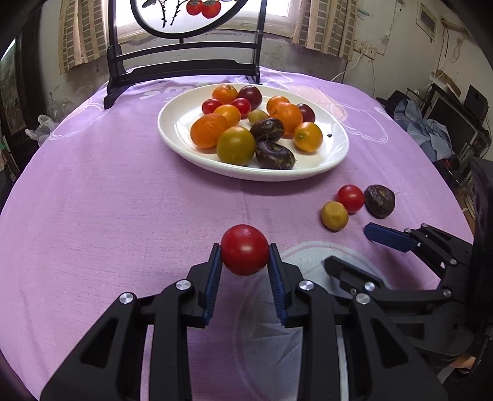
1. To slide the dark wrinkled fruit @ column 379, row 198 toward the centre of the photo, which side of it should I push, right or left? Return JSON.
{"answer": "right"}
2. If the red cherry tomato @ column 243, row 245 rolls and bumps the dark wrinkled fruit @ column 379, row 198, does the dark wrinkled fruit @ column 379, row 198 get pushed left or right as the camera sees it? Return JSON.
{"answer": "right"}
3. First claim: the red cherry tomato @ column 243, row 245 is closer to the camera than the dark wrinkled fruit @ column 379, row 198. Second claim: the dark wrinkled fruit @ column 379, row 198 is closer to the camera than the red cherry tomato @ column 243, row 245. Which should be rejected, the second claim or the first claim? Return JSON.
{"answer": "the second claim"}
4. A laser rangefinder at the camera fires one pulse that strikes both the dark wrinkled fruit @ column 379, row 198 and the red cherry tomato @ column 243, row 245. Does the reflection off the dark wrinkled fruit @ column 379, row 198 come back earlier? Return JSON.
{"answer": "no"}
